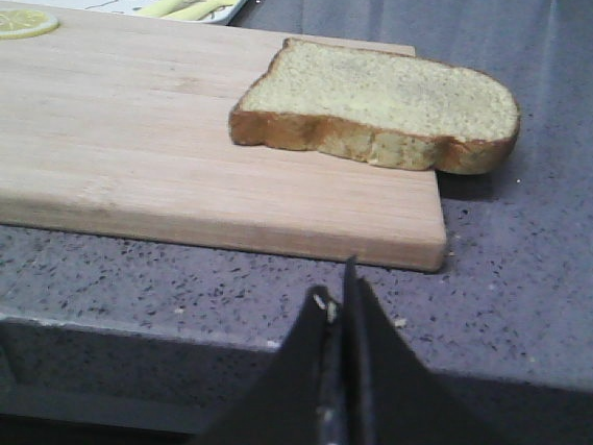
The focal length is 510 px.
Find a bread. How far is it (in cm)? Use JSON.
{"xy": [373, 106], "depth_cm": 25.9}
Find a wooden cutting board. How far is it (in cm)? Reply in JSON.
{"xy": [117, 147], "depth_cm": 24.0}
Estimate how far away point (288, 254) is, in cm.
21.0
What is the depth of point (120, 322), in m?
0.176
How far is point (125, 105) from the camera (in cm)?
27.5
